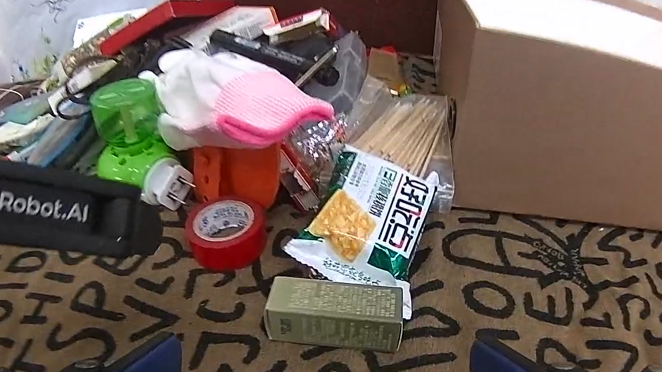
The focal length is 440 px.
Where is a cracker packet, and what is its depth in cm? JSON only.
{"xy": [369, 227], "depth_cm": 21.5}
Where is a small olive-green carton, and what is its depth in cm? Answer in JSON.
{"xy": [337, 315], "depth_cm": 18.6}
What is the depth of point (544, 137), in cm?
22.1
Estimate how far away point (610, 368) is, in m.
0.18
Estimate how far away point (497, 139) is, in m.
0.23
